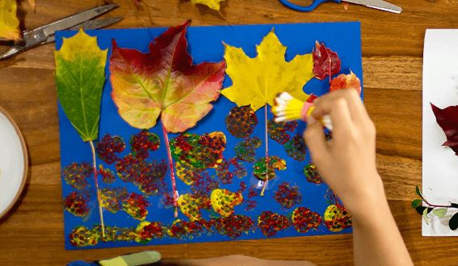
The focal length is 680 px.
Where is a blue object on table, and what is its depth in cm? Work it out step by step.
Location: (213, 121)
Edge pixels: (65, 211), (359, 46)
Size in the image = sqrt((359 - 65)^2 + (211 - 46)^2) = 337 px
True size: about 32.6 cm
Distance from the camera = focal length * true size / size in the image = 680 * 32.6 / 337 = 65.8 cm
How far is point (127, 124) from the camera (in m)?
0.654
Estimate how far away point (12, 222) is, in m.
0.655
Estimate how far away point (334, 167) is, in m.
0.519
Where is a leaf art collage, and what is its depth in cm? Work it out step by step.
Location: (195, 131)
Edge pixels: (62, 155), (360, 92)
Size in the image = sqrt((360 - 62)^2 + (155 - 92)^2) = 305 px
True size: about 29.6 cm
Distance from the camera = focal length * true size / size in the image = 680 * 29.6 / 305 = 66.0 cm
